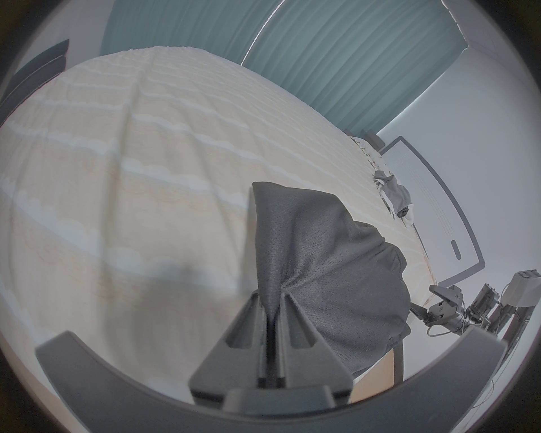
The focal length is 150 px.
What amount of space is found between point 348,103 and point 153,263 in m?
1.936

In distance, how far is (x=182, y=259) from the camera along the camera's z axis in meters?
0.087

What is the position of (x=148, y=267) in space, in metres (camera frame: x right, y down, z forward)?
(-0.076, 0.032, 0.072)

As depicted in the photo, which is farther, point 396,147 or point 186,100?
point 396,147

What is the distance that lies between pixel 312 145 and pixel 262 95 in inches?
10.46

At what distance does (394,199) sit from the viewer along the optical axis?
0.554 m

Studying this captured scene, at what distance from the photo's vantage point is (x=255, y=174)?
17.3cm

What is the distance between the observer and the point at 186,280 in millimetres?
82

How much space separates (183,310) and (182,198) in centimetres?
8.3

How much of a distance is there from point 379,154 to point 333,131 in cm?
96.7

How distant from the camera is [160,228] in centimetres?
8.8

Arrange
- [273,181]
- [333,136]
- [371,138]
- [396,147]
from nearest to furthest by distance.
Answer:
1. [273,181]
2. [333,136]
3. [396,147]
4. [371,138]

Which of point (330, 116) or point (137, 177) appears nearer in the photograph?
point (137, 177)

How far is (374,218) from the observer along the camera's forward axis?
35.9 centimetres

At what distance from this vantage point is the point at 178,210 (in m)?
0.102

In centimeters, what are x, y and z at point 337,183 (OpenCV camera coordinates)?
(15.7, -7.7, 31.6)

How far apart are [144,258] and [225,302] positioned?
6.0 cm

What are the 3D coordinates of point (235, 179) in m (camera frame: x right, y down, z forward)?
(-0.036, -0.039, 0.151)

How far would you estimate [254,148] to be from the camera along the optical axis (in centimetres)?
20.0

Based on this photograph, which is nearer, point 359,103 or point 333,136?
point 333,136

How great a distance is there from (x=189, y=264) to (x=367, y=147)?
1.592 meters

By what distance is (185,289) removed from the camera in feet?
0.260

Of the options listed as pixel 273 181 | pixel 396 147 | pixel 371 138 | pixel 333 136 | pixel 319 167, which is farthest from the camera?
pixel 371 138
